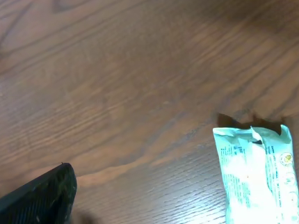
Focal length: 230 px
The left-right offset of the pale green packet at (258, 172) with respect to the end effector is 7.2 centimeters right.
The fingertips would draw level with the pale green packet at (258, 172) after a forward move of 9.7 centimeters.
